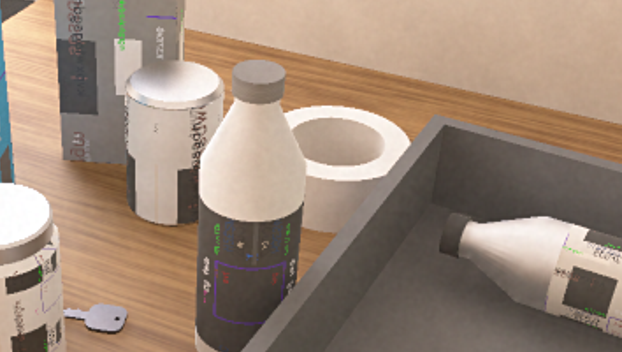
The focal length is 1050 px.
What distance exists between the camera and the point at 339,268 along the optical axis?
0.677 meters

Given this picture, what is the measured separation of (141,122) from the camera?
0.763m

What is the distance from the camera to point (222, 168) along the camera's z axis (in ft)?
1.991

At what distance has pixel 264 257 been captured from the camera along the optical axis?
2.068 feet

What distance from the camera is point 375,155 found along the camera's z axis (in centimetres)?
87.3

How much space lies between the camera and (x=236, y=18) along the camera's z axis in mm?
1089

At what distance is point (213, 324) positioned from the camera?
664 mm

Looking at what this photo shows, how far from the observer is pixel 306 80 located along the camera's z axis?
103.5cm
